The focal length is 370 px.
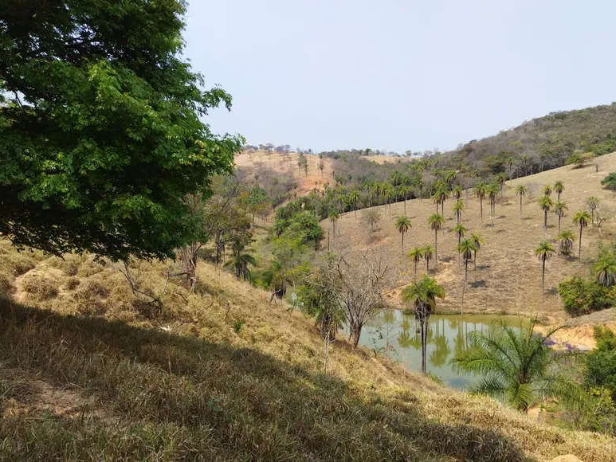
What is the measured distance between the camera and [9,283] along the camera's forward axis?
1140 centimetres

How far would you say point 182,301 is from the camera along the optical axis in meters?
14.6

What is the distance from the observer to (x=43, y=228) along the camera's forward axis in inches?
258

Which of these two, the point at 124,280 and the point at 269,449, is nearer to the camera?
the point at 269,449

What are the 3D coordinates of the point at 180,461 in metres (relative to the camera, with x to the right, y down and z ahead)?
(-1.08, 1.96, 3.21)

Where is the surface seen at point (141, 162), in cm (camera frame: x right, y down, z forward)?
(-245, -100, 560)

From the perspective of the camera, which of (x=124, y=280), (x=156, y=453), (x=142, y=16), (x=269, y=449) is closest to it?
(x=156, y=453)

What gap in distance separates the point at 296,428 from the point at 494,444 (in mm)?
2978

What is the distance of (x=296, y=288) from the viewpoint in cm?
2901

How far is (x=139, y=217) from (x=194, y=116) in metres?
2.14

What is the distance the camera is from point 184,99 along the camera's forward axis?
6755mm

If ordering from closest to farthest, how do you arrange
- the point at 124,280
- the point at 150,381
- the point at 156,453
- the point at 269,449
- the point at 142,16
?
the point at 156,453, the point at 269,449, the point at 150,381, the point at 142,16, the point at 124,280

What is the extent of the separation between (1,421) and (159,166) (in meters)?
3.48

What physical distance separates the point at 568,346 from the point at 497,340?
19024 mm

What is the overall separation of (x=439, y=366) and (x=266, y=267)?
24346 mm

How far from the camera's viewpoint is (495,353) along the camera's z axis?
14.8 m

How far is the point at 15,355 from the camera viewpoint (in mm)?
4665

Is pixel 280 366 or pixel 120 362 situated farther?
pixel 280 366

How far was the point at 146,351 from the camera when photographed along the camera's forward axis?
623cm

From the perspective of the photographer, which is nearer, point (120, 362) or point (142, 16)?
point (120, 362)

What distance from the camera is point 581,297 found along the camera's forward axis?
40.4 metres

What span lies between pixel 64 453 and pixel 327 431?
2.63m

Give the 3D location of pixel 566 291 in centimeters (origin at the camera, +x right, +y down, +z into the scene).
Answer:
(2935, 685, 4172)
